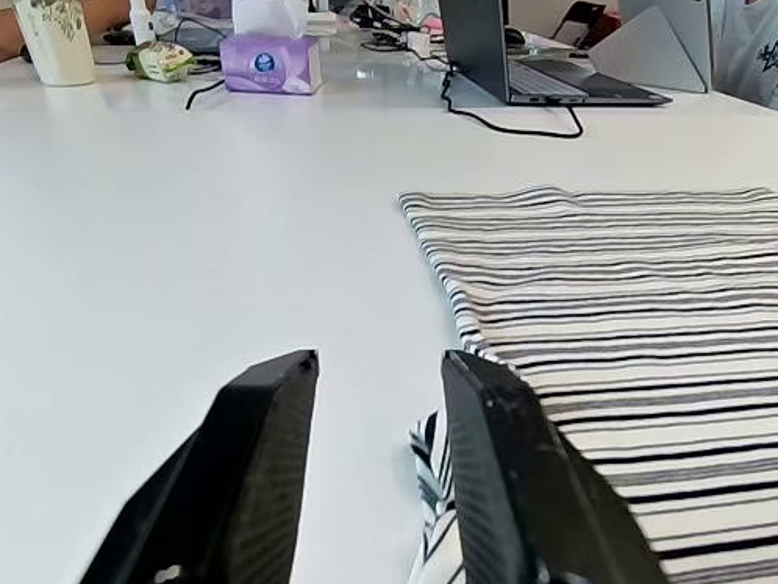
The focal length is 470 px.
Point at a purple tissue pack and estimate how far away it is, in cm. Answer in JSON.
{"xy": [256, 63], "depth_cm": 63.1}
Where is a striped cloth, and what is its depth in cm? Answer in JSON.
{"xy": [697, 333], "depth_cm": 24.9}
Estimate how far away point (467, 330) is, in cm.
24.1
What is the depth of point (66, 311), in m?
0.25
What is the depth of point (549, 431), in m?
0.07
